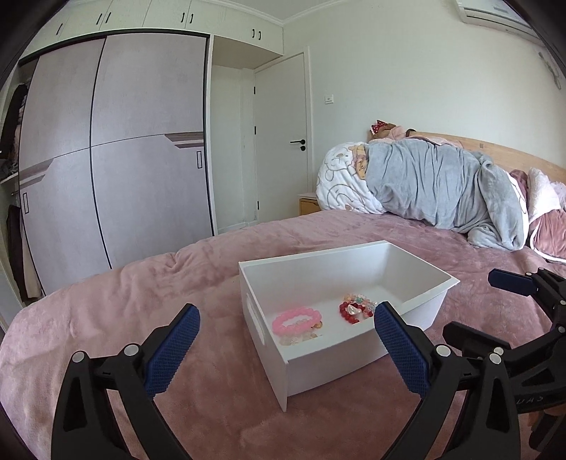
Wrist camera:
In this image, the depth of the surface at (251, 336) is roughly 29 centimeters.
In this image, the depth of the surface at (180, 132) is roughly 134 centimeters.
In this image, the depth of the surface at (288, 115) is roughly 198 centimeters.
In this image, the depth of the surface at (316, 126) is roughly 180 centimeters.
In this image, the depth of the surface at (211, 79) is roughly 182 centimeters.
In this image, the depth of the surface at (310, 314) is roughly 34 centimeters.
